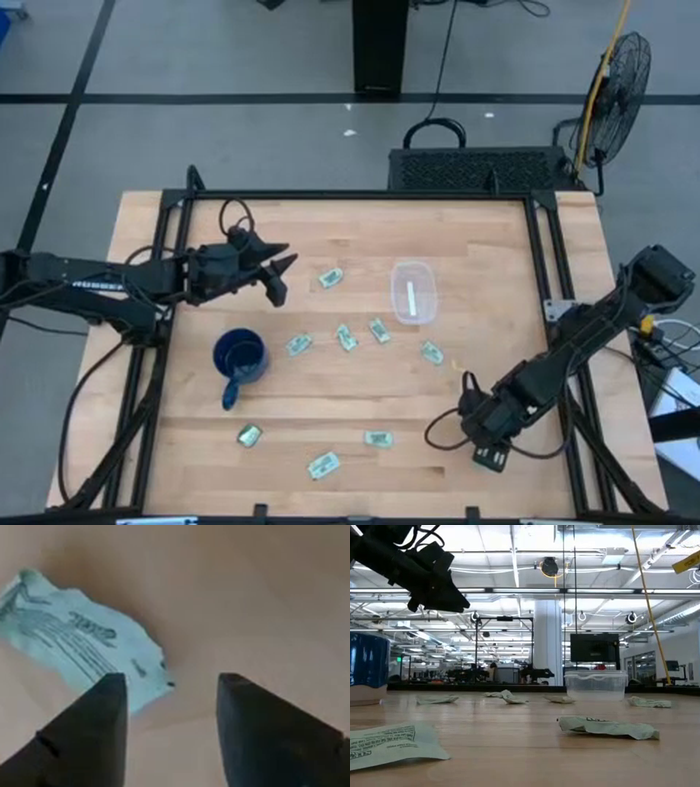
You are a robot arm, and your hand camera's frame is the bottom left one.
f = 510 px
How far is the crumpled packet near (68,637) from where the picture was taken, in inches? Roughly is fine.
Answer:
Approx. 5 in
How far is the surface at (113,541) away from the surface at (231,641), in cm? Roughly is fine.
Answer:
Approx. 4 cm
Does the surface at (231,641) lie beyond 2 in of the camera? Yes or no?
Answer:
Yes
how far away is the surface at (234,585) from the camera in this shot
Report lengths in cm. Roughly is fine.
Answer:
Approx. 11 cm
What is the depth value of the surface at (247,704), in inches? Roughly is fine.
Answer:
Approx. 4 in
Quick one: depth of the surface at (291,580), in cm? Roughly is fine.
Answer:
Approx. 11 cm
